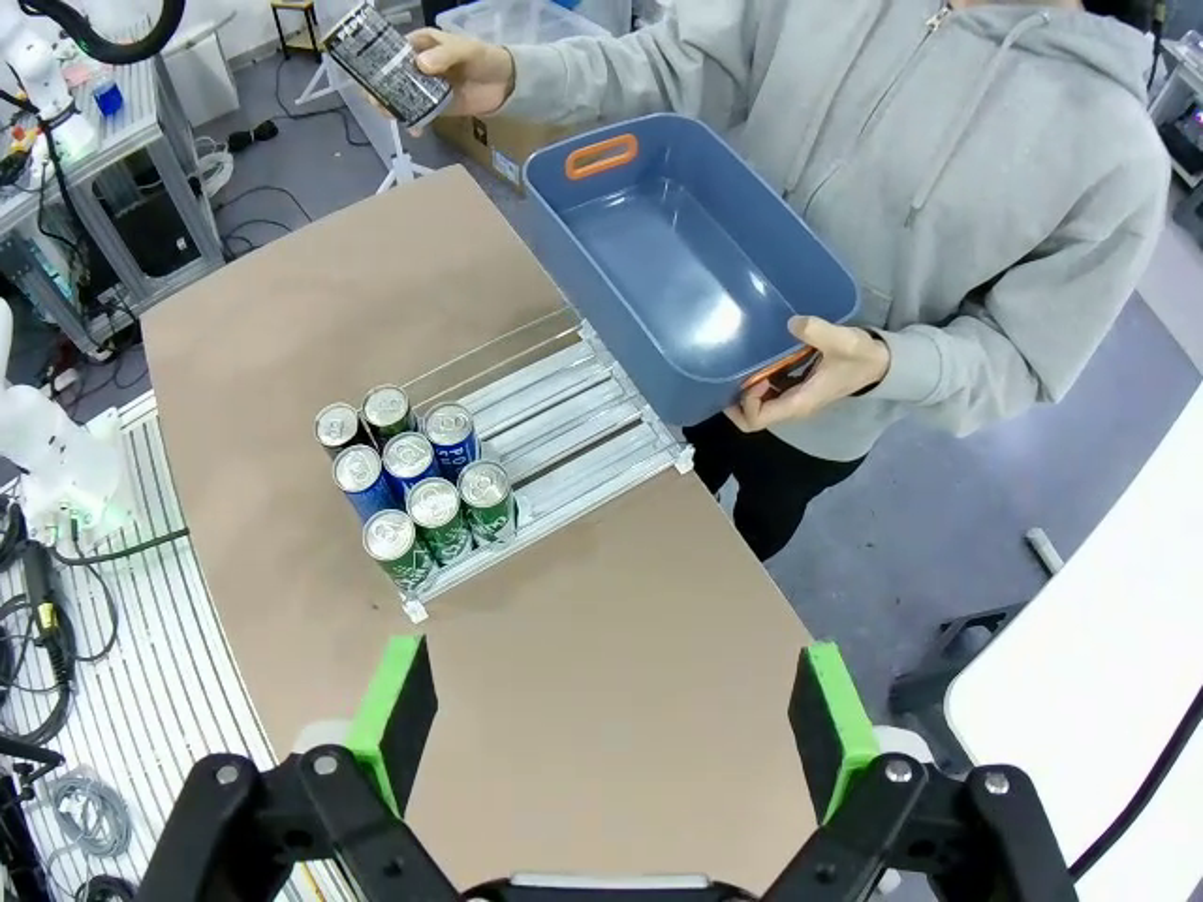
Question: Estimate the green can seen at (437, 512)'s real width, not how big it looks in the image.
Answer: roughly 4.7 centimeters

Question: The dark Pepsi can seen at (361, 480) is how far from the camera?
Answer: roughly 64.3 centimeters

